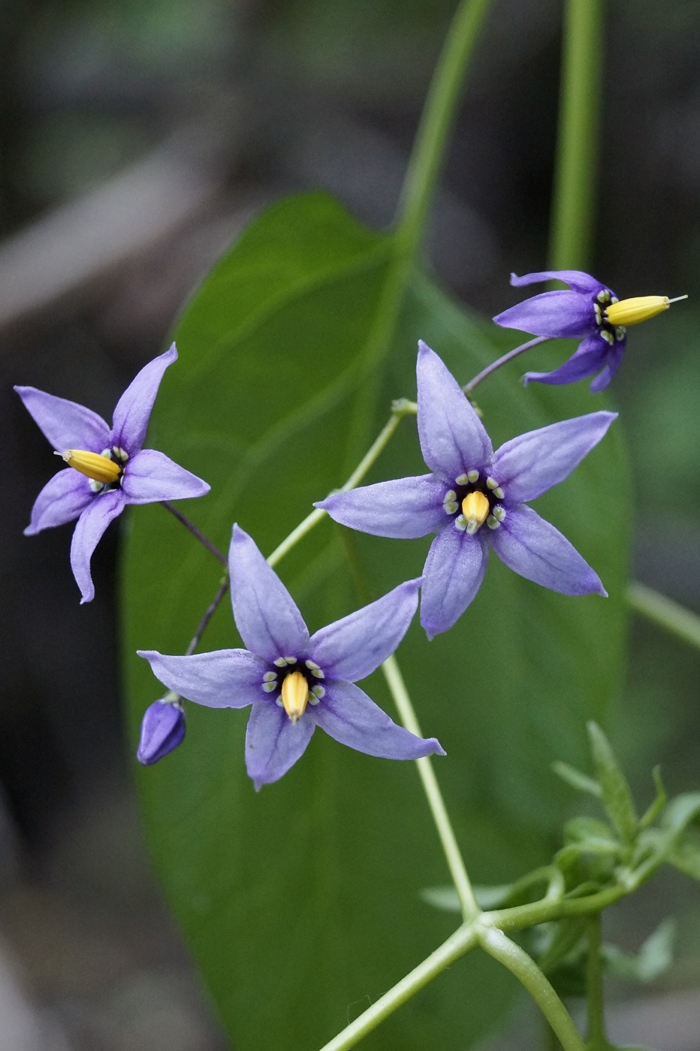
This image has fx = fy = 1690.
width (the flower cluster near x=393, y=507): 1.5 in
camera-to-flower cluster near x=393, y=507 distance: 4.1 in
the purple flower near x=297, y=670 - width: 0.8 in
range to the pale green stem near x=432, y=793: 4.5 in
